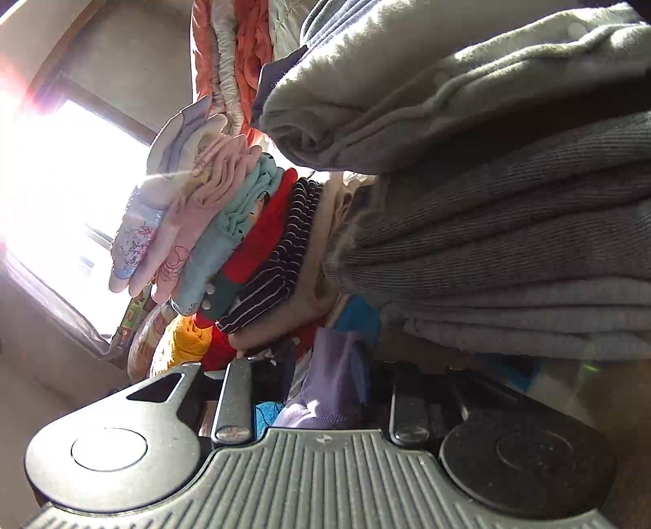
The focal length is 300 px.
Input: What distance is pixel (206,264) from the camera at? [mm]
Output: 293
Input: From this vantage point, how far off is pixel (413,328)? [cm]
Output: 14.8
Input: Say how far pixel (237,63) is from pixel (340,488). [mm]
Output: 801
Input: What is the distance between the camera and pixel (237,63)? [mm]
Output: 585
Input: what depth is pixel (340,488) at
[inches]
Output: 1.7
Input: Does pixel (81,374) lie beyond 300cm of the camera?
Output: Nope.
